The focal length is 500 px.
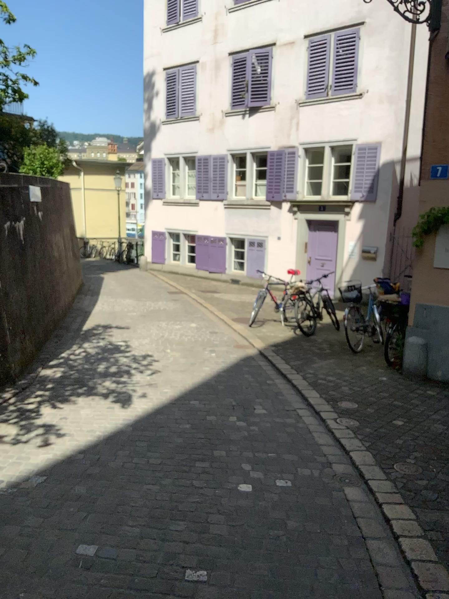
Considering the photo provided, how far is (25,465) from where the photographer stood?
3328 mm

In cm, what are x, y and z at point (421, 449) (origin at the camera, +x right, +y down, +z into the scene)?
(153, 118, 390)

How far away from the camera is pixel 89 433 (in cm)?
399

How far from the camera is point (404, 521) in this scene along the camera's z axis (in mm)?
2822

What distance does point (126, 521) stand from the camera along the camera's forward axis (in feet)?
8.83

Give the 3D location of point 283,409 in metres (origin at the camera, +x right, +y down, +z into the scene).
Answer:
(0.55, 1.08, 4.82)

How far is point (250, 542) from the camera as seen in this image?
2.57 meters

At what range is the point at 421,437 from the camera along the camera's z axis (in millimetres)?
4145

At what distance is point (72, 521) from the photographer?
2656mm

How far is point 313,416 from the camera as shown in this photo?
4.64 metres

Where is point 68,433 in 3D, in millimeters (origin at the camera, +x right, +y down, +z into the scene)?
(-1252, 1073, 3975)

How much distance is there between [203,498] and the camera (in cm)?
300

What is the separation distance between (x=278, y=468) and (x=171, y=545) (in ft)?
3.94

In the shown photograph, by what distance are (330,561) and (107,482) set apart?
143 cm
